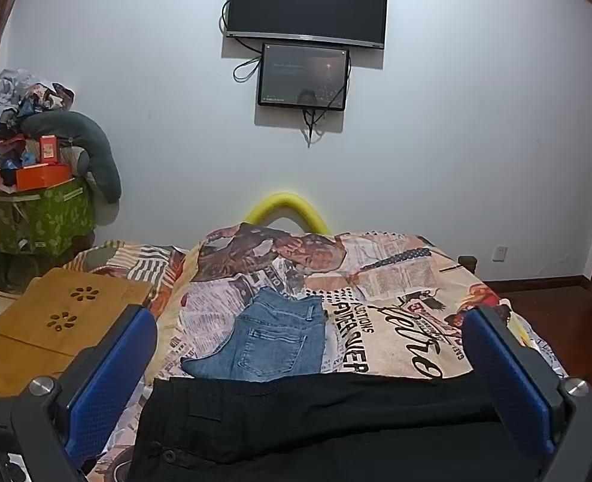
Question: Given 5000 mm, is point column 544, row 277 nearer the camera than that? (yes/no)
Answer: Yes

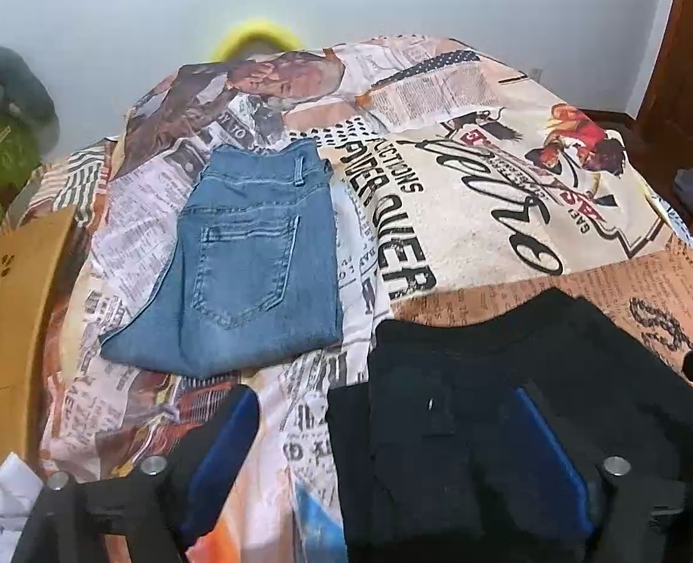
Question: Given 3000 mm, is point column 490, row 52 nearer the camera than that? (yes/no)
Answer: Yes

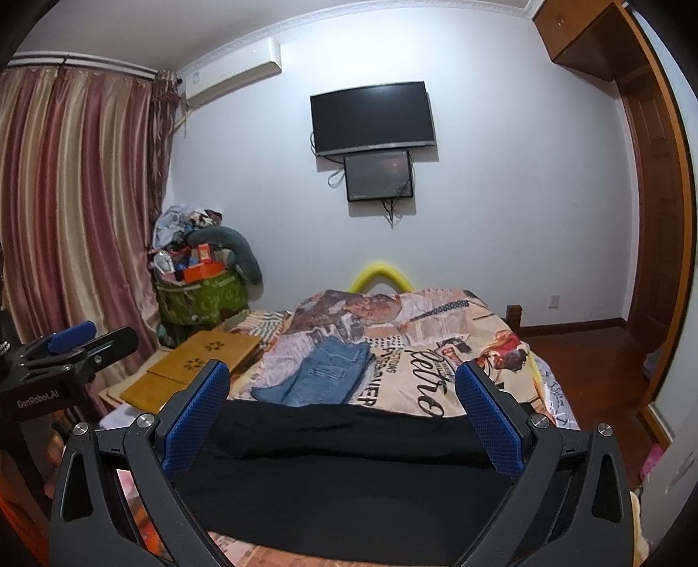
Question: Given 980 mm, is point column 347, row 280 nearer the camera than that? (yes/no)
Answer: No

